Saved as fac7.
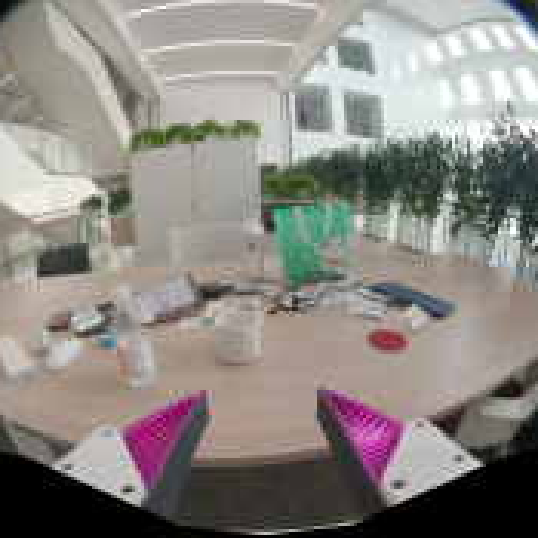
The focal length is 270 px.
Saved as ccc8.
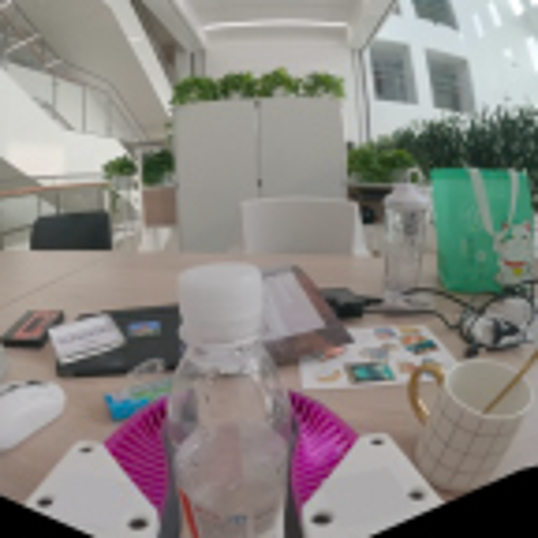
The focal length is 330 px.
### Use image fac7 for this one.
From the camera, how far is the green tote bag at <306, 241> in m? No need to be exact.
The green tote bag at <306, 241> sits about 0.9 metres away.

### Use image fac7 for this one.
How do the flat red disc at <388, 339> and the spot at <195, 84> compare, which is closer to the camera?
It looks like the flat red disc at <388, 339> is nearer.

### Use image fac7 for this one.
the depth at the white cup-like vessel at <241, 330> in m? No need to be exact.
About 0.4 metres from the camera.

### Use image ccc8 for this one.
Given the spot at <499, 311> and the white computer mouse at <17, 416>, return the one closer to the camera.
That would be the white computer mouse at <17, 416>.

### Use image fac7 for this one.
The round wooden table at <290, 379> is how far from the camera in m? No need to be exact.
Somewhere near 0.4 metres.

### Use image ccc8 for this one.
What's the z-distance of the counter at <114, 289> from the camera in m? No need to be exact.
The depth is 0.6 metres.

